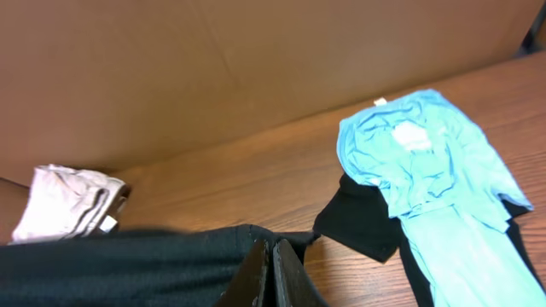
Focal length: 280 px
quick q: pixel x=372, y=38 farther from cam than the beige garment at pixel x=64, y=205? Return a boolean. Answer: false
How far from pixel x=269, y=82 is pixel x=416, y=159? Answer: 0.360 m
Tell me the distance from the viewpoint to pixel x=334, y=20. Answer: 0.536 m
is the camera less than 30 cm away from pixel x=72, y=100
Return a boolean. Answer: false
